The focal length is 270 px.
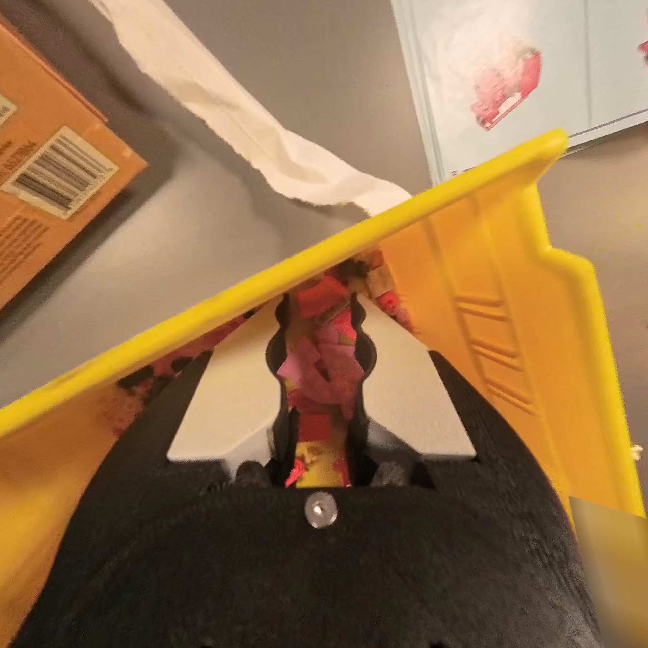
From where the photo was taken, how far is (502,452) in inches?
2.52

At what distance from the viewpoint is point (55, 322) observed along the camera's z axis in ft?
0.467

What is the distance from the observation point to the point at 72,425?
0.437ft

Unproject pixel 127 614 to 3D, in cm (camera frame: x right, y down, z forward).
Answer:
(-2.8, 4.1, 3.9)

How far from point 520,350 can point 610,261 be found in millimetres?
171

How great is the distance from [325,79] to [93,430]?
0.219 meters

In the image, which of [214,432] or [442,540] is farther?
[214,432]

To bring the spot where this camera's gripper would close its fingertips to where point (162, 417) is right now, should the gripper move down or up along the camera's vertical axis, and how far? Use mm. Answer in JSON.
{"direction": "down", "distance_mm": 40}

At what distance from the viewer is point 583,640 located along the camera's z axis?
38 millimetres

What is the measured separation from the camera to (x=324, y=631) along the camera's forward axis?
3.8cm

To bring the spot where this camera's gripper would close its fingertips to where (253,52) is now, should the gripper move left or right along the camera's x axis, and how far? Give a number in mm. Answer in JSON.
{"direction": "left", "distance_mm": 35}

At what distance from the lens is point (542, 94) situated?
0.161m

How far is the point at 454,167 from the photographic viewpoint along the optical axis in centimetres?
16.3

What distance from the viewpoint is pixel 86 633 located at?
3.7cm

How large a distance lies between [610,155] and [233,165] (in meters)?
0.241

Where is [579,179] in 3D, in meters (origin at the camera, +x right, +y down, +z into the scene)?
(0.169, -0.095, 0.179)

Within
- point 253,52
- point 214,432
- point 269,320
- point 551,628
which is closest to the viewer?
point 551,628

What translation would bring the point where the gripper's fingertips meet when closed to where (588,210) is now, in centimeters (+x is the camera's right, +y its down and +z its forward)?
(18.0, -6.2, 3.3)

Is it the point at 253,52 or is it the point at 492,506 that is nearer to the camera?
the point at 492,506

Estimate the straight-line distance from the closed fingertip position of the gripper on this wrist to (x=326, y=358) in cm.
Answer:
3.8

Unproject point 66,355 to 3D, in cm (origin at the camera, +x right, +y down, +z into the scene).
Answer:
(-13.9, 1.7, 14.7)

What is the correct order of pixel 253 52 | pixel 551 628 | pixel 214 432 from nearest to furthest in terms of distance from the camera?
pixel 551 628 → pixel 214 432 → pixel 253 52

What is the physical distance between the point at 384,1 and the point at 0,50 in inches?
6.42

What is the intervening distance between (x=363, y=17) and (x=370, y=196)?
0.326ft

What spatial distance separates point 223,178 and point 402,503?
0.521 feet

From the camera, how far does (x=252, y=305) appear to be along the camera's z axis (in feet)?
0.205

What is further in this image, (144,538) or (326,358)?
(326,358)
